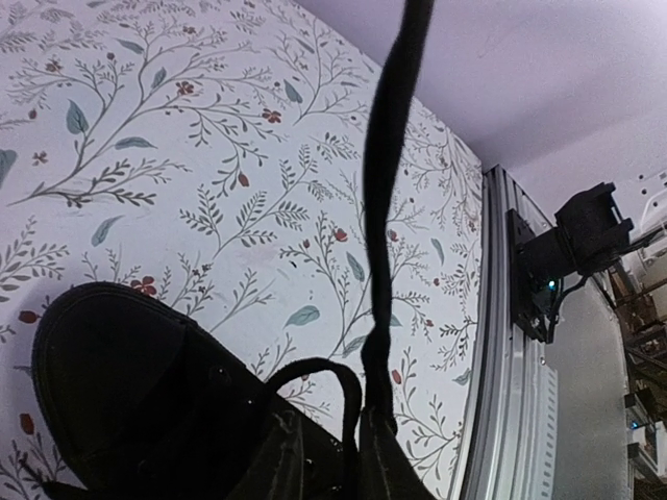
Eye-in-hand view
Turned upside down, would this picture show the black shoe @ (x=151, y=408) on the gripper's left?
no

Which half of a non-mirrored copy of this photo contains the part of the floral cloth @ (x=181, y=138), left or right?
left

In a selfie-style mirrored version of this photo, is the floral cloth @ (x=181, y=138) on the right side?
yes

